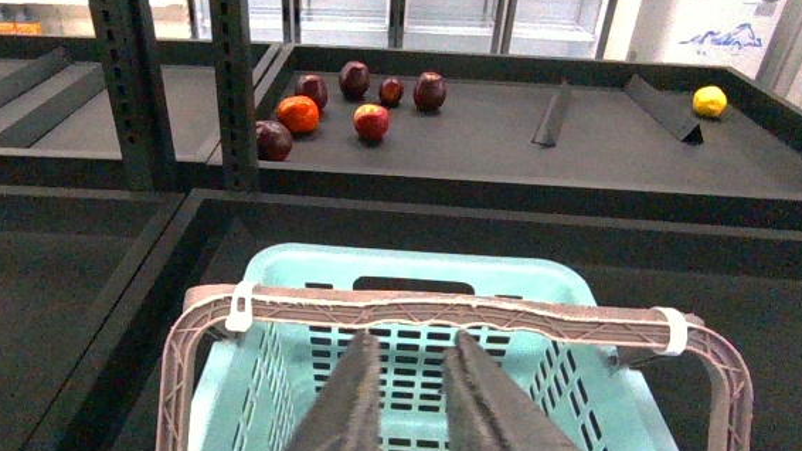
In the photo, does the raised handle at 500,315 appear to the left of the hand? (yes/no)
No.

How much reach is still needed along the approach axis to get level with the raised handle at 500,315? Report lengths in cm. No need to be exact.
13

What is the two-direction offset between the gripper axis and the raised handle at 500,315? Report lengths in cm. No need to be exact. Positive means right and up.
6, -10

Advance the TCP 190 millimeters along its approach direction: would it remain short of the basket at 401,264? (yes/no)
Yes.

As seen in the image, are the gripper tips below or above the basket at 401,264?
Below.

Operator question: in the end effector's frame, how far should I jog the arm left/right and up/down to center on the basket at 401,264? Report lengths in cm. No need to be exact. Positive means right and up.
3, -20

